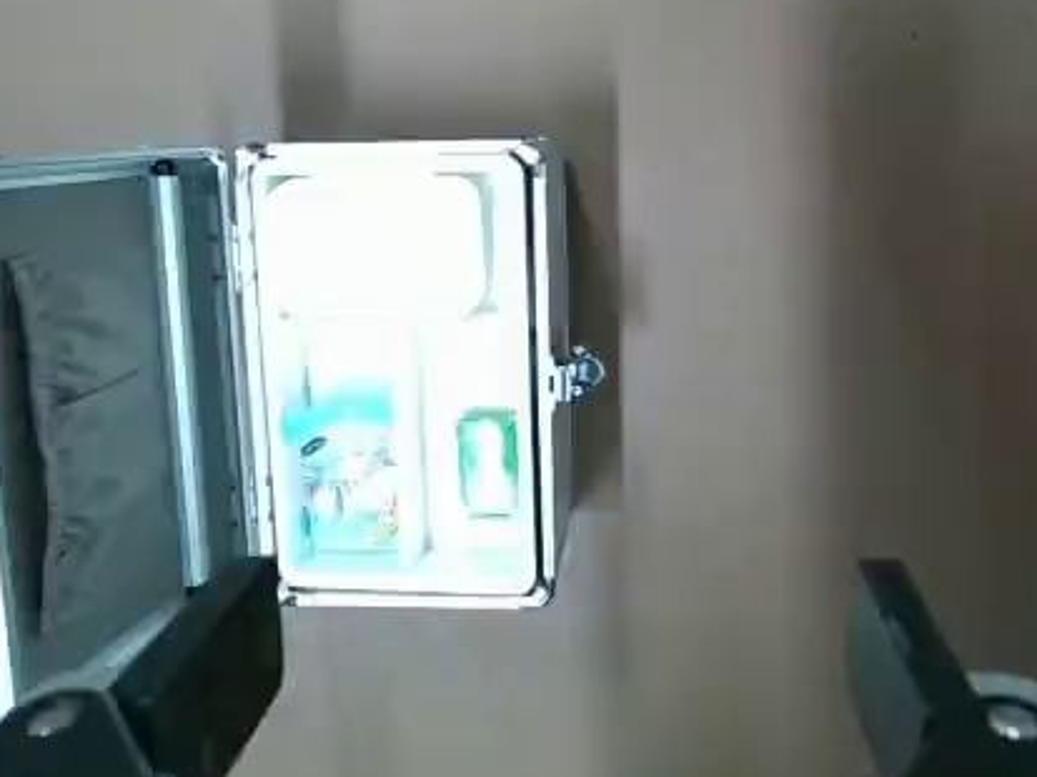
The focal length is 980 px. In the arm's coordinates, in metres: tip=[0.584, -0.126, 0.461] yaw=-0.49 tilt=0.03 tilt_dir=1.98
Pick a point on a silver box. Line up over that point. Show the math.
Silver box: pixel (271, 264)
Spot straight below the gripper: (637, 258)
Error right in the image ≈ -0.191 m
Error up in the image ≈ 0.010 m
Image right, in the arm's axes = (cos(yaw), sin(yaw)) = (cos(-0.49), sin(-0.49)) = (0.882, -0.471)
Image up, in the arm's axes = (-sin(yaw), cos(yaw)) = (0.471, 0.882)
Move = error right * image right + error up * image up = -0.191 * (0.882, -0.471) + 0.010 * (0.471, 0.882) = (-0.164, 0.099) m
Goal = tip + move = (0.584, -0.126) + (-0.164, 0.099) = (0.420, -0.027) m
Length of the move = sqrt((-0.164)^2 + 0.099^2) = 0.192 m
Lined up to begin with (within 0.02 m)? 0.192 >= 0.02, so no
